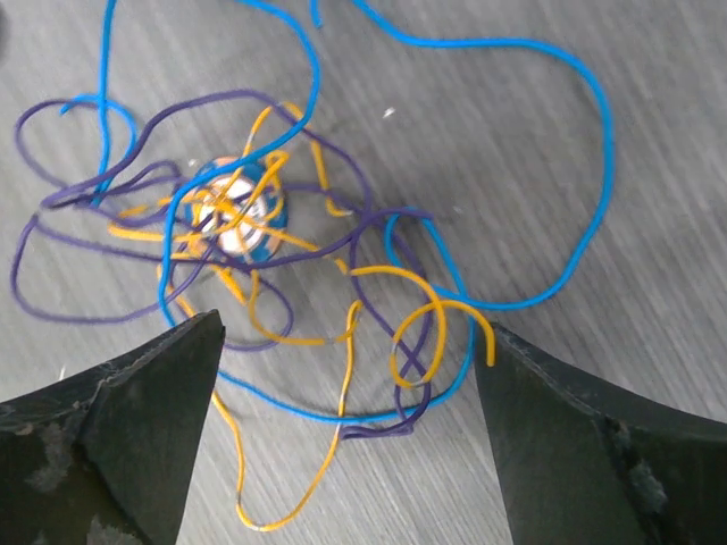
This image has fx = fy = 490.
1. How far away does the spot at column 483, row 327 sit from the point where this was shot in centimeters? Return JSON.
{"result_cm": 14.3}
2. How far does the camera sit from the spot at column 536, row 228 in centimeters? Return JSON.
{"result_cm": 14.5}
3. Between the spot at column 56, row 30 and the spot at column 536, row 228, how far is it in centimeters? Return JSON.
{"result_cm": 18.7}
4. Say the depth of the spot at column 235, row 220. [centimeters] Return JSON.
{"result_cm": 16.9}
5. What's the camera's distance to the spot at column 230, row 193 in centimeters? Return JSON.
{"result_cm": 16.9}
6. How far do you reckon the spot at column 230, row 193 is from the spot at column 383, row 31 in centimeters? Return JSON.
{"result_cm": 7.2}
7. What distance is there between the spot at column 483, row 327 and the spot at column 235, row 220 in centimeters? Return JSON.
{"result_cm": 9.0}
